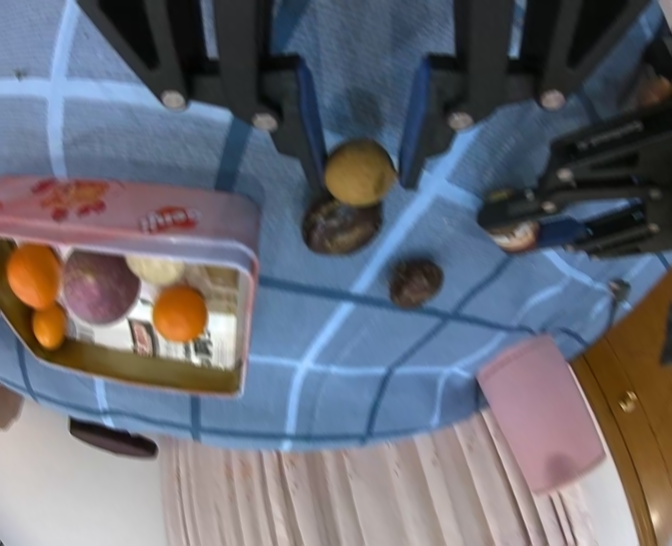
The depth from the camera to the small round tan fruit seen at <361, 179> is 4.1 inches.
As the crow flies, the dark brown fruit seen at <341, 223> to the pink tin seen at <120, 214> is 4.2 inches.
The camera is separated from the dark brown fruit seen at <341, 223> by 5.6 inches.
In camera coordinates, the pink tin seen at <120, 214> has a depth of 4.5 inches.
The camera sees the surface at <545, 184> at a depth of 4.5 inches.
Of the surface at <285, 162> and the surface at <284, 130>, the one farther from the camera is the surface at <285, 162>.
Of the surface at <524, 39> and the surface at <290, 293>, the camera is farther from the surface at <290, 293>.
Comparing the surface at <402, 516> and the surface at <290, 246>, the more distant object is the surface at <402, 516>.
